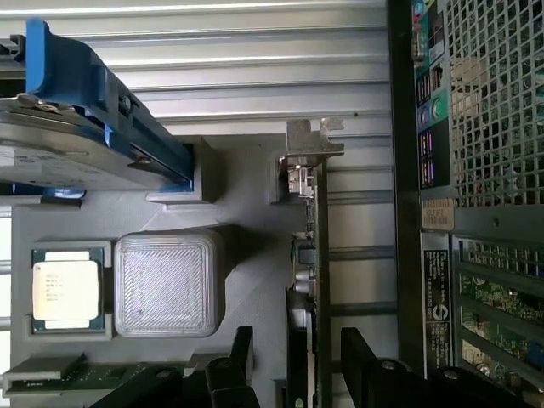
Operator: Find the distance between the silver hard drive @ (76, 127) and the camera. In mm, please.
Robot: 98 mm
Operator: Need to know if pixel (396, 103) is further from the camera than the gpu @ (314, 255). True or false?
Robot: true
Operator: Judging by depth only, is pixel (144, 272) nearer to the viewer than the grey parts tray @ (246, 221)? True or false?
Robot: true
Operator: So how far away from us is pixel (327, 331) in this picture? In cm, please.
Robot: 23 cm
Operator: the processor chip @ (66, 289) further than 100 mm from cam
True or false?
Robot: true
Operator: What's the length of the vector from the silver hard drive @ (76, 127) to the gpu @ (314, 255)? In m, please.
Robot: 0.11 m
